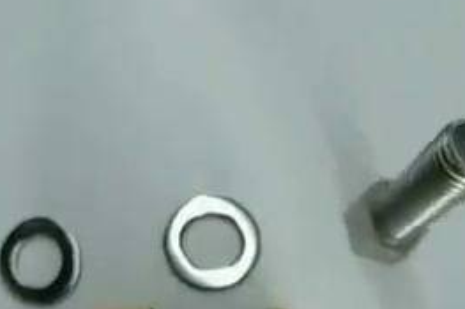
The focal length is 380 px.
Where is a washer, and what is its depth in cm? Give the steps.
Pixel: (200, 207)
Endpoints: (178, 210), (245, 277)
Size in the image = √((245 - 178)² + (277 - 210)²) = 95 px
Physical size ≈ 3.5 cm
Distance from the camera = focal length × physical size / size in the image = 380 × 3.5 / 95 = 14.0 cm
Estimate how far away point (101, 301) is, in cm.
12.5
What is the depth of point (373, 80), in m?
0.165
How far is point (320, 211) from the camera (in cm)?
13.7
